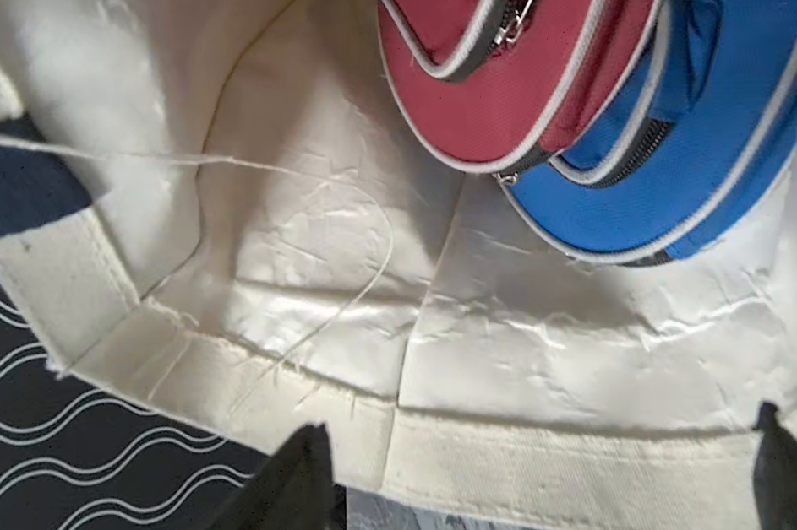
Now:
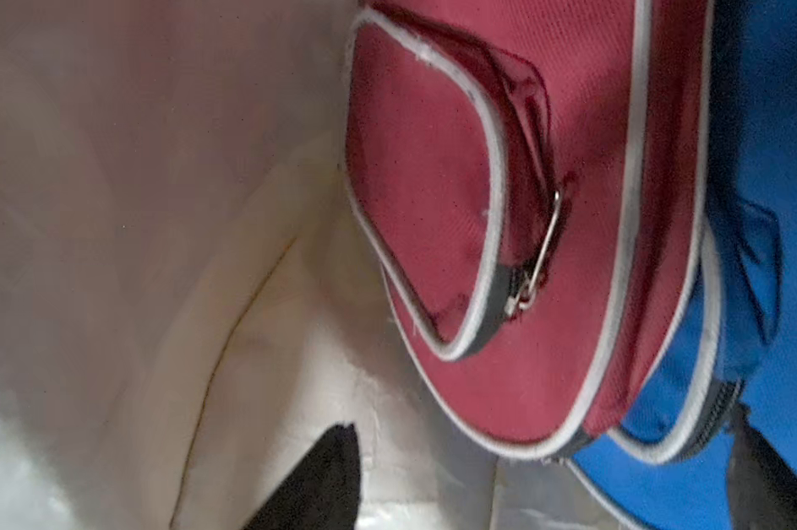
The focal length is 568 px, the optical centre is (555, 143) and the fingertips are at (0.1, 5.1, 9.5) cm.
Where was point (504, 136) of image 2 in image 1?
out of view
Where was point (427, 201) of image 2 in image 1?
out of view
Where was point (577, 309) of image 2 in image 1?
[551, 47]
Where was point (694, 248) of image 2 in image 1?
[654, 11]
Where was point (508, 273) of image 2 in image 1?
[504, 5]
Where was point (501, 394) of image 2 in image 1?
[473, 123]
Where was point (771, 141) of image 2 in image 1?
out of view
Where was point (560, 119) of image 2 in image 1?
out of view
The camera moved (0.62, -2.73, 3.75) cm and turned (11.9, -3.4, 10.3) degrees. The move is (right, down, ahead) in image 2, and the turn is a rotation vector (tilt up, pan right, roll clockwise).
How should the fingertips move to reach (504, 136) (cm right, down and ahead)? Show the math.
Same point in image 1: out of view, so can't triangulate
Depth by eye ≈ 14.2 cm
Right of the camera = (x − centre x) × depth ÷ focal length = (504 − 555) × 14.2 ÷ 568 = -1.3 cm
Down from the camera = (y − centre y) × depth ÷ focal length = (136 − 143) × 14.2 ÷ 568 = -0.2 cm
Offset = (right, down, depth) − fingertips = (-1.3, -0.2, 14.2) − (0.1, 5.1, 9.5) = (-1.4, -5.3, 4.7) cm
Between the fingers? no
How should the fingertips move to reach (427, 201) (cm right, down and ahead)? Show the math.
Same point in image 1: out of view, so can't triangulate
Depth by eye ≈ 17.3 cm
Right of the camera ≈ -3.9 cm
Down from the camera ≈ 1.6 cm
Offset = (right, down, depth) − fingertips = (-3.9, 1.6, 17.3) − (0.1, 5.1, 9.5) = (-4.0, -3.5, 7.8) cm
Between the fingers? no
